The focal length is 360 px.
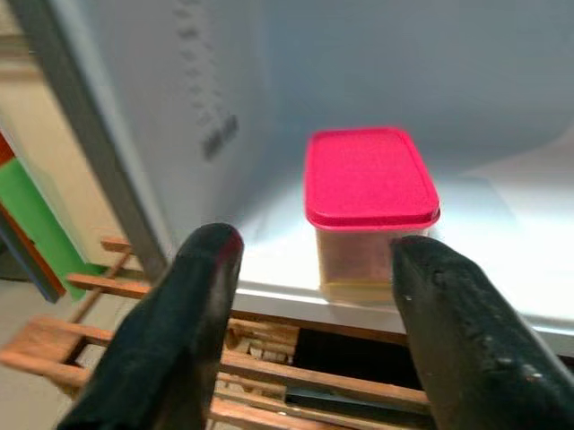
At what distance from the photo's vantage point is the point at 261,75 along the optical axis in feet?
1.05

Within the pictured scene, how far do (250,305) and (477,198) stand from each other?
0.571 ft

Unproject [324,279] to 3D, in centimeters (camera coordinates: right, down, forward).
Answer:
(2.0, 3.9, 20.3)

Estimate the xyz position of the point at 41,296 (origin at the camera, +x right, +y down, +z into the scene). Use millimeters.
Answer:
(-750, 263, 1097)

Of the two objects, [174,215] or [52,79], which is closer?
[52,79]

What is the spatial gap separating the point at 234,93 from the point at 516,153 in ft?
0.77

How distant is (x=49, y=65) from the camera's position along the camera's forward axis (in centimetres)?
15.4

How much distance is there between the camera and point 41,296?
109.4 centimetres

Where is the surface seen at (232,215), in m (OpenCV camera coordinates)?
(-0.040, 0.004, 0.263)

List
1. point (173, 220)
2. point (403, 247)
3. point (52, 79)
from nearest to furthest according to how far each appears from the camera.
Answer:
point (403, 247) → point (52, 79) → point (173, 220)

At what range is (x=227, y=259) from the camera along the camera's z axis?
83 mm

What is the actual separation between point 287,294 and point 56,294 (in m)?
1.09

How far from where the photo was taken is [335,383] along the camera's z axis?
0.677 ft

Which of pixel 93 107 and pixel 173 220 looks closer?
pixel 93 107

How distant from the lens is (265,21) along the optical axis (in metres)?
0.30

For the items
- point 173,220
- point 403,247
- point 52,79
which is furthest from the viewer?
point 173,220

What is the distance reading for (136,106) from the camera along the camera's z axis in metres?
0.19

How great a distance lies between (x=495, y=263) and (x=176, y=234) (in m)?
0.19

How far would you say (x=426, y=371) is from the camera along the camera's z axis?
0.254 feet

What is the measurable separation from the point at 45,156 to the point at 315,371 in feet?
2.86

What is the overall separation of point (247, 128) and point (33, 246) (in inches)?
36.00

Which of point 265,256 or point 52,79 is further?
point 265,256

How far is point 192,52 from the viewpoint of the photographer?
231mm
